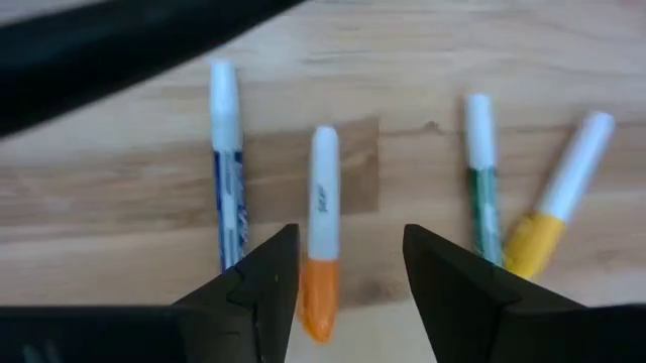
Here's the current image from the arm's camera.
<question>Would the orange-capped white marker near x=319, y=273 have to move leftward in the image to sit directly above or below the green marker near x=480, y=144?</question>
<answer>no</answer>
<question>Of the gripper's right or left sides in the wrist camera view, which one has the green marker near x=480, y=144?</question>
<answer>right</answer>
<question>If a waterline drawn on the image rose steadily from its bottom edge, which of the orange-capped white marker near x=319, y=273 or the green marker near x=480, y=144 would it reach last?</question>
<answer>the green marker</answer>
